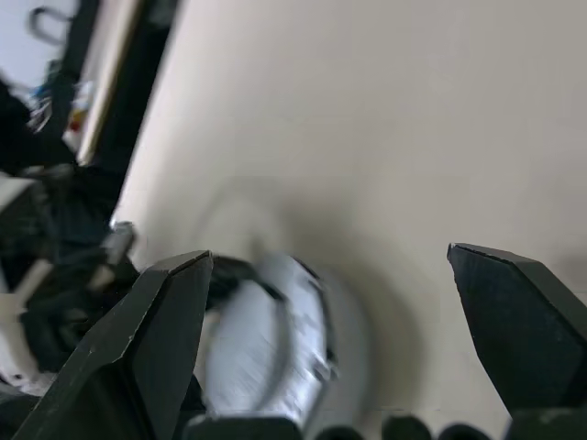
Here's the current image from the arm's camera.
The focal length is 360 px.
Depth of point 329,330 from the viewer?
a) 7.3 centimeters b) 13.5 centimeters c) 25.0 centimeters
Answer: b) 13.5 centimeters
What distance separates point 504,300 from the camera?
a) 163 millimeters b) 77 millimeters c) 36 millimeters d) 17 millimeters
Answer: b) 77 millimeters
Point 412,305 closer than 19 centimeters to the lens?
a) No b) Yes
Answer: b) Yes
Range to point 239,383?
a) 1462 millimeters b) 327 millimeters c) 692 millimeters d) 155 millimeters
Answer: d) 155 millimeters
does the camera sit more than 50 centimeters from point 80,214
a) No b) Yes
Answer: a) No
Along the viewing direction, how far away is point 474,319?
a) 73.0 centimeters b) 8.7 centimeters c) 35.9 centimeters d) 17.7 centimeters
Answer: b) 8.7 centimeters
